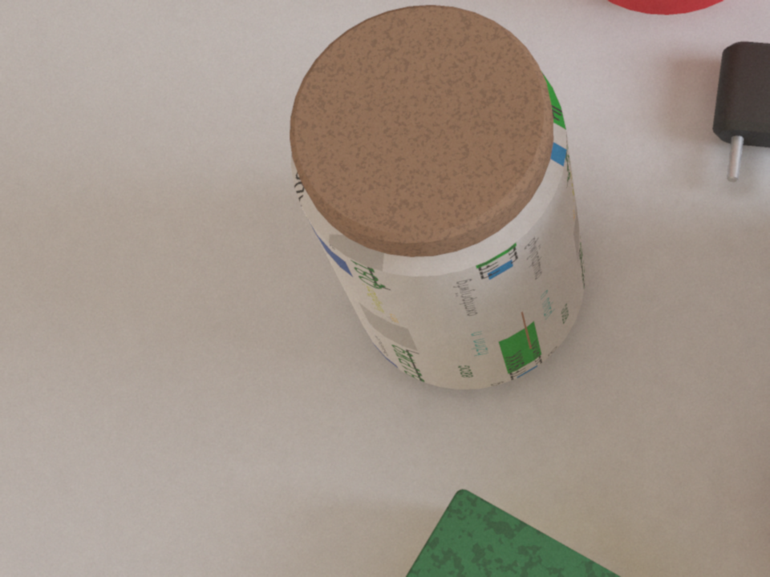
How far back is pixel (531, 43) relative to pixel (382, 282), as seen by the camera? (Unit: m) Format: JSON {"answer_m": 0.145}
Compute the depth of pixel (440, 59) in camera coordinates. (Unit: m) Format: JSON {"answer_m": 0.500}
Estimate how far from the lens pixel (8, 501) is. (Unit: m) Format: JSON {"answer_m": 0.623}
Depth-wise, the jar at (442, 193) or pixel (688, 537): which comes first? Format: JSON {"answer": "jar at (442, 193)"}
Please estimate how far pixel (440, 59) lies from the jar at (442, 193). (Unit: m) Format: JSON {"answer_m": 0.044}
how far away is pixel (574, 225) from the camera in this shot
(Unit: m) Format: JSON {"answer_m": 0.553}
